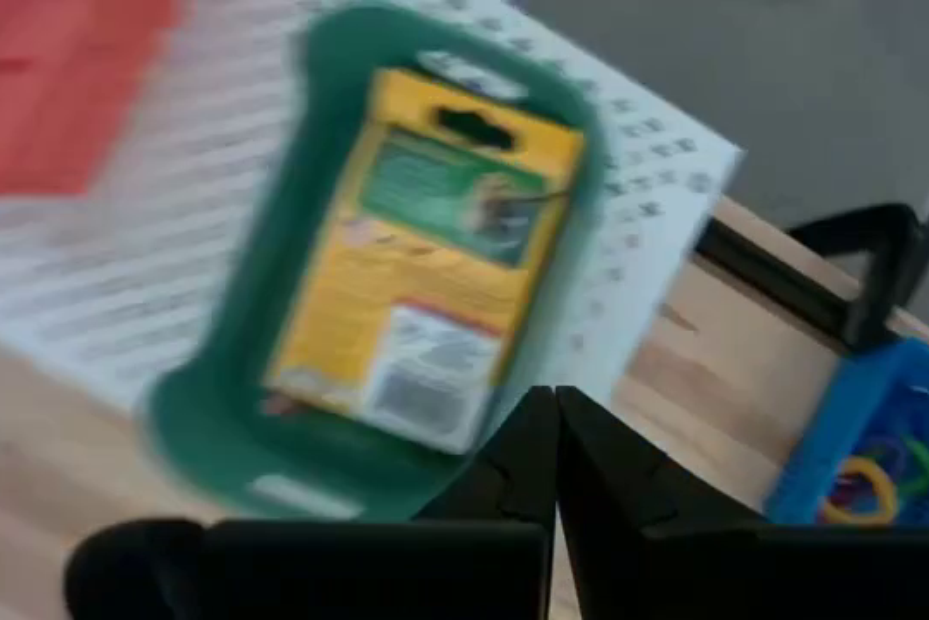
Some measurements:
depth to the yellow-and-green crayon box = 217mm
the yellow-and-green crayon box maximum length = 134mm
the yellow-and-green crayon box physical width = 86mm
